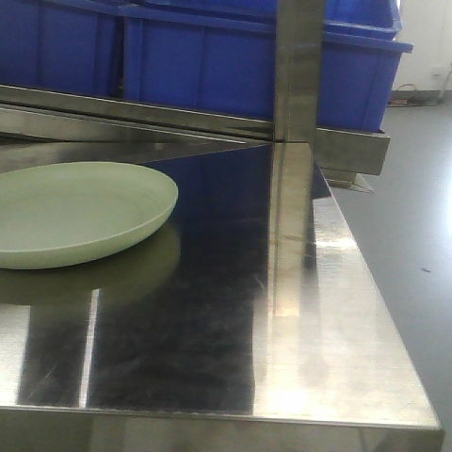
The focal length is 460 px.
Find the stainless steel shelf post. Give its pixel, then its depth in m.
(298, 24), 0.672 m
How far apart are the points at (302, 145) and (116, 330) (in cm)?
51.1
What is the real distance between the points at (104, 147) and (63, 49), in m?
0.223
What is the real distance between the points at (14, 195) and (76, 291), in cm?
19.6
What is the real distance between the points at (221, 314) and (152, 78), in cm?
58.2
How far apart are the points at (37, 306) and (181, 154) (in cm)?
49.0
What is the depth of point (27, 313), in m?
0.365
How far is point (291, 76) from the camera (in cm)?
69.7
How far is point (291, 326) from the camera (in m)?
0.308
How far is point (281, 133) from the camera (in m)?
0.734
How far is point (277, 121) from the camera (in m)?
0.735
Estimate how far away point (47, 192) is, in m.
0.527
